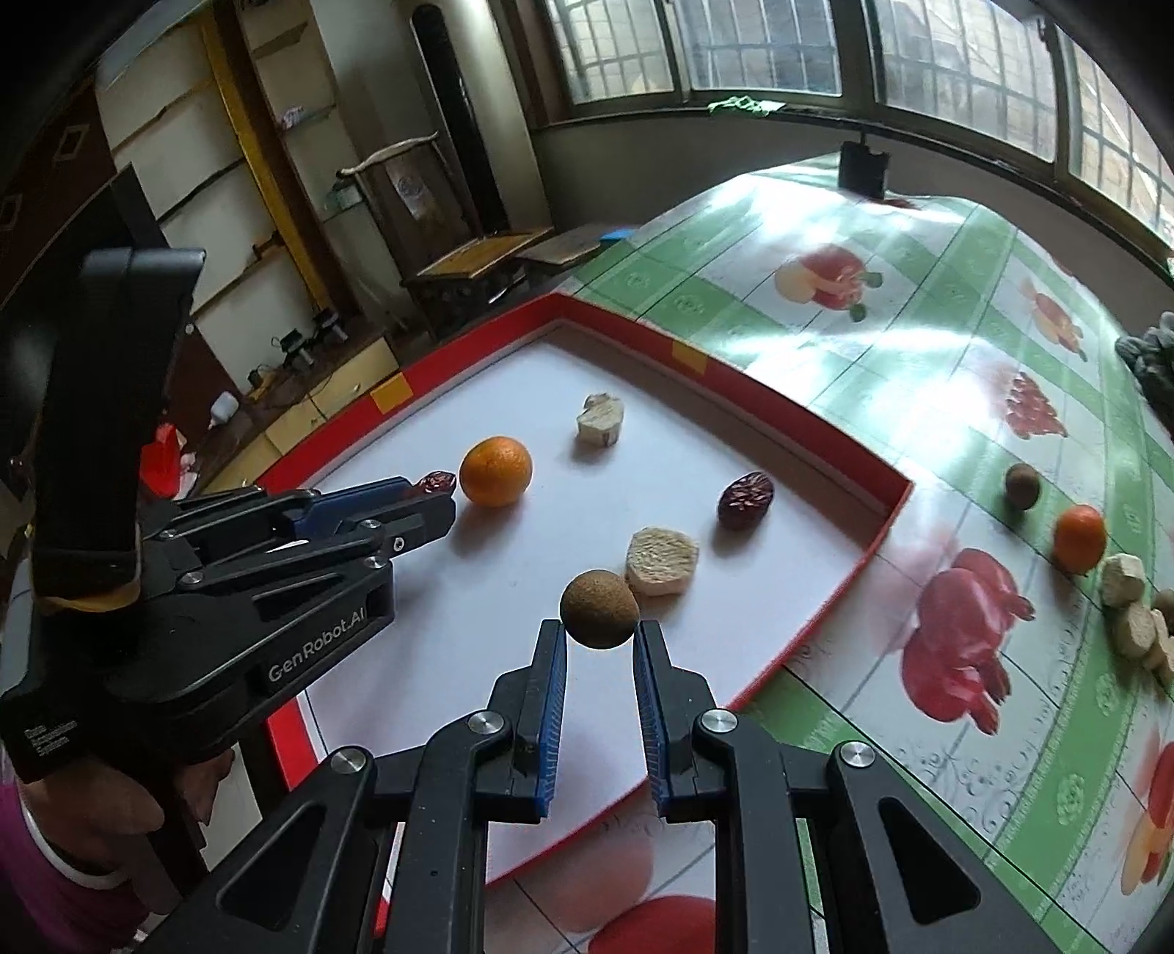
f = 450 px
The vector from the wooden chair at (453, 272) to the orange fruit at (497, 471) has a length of 140 cm.
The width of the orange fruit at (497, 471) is 3 cm.
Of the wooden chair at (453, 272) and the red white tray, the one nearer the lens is the red white tray.
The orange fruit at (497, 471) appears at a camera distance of 19 cm.
